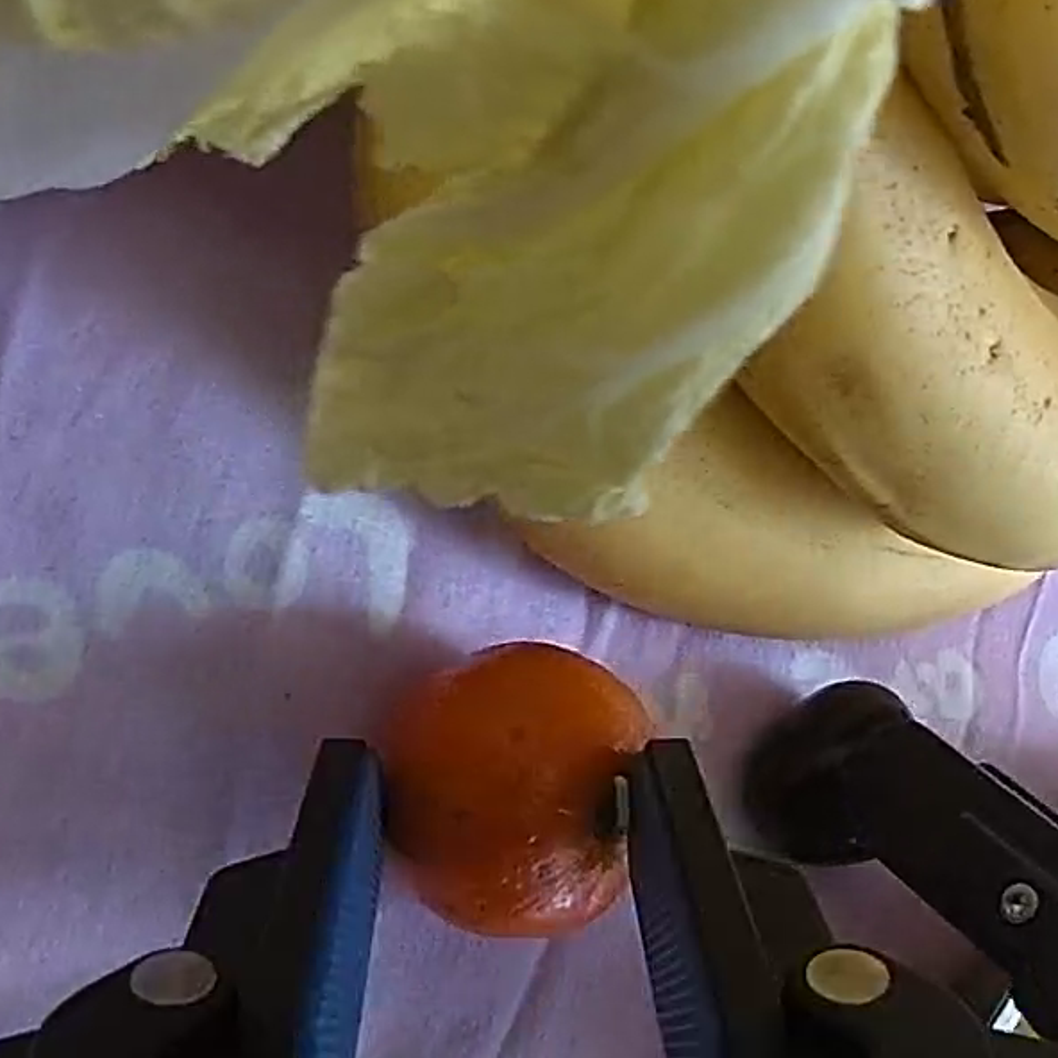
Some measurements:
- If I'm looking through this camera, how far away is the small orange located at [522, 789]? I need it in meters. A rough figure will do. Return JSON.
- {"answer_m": 0.11}
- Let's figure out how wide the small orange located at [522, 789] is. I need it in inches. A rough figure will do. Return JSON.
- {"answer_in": 1}
